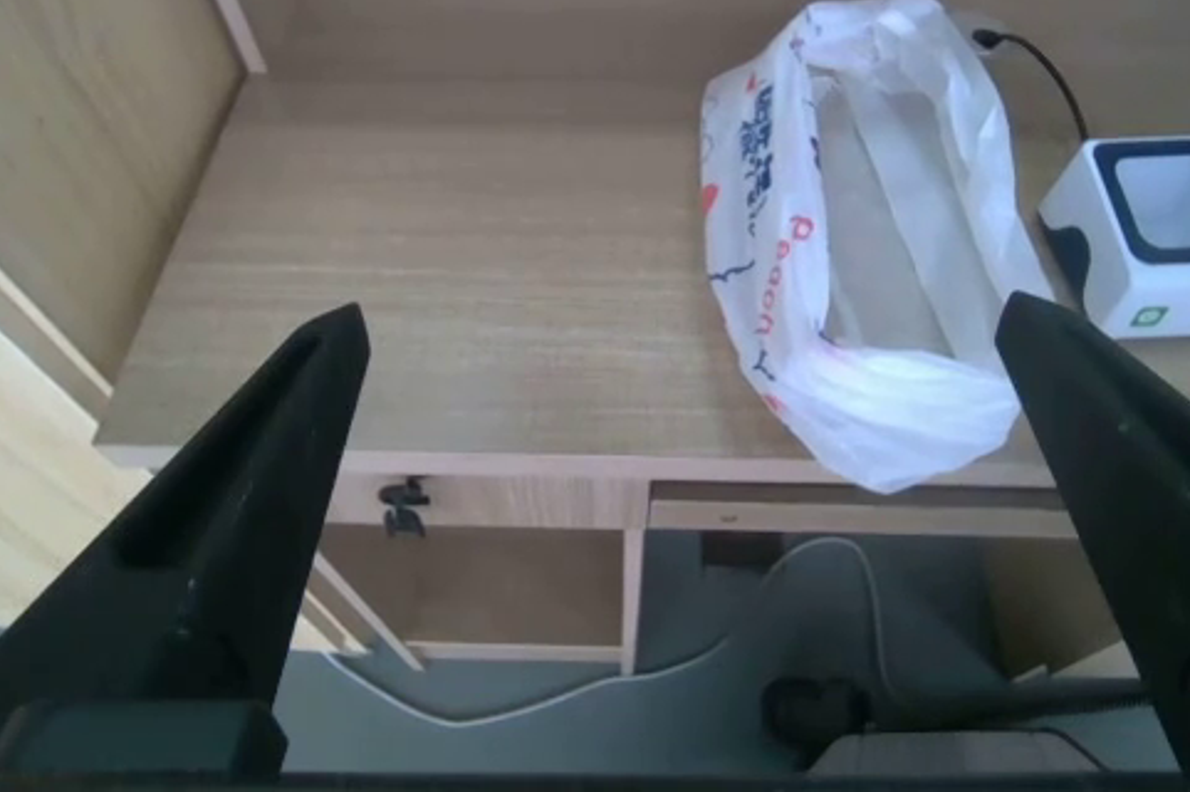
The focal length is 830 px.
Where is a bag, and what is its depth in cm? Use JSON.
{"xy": [869, 248], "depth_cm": 52.2}
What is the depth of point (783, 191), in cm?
41.9
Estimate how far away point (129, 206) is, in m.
0.51
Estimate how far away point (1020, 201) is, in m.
0.55
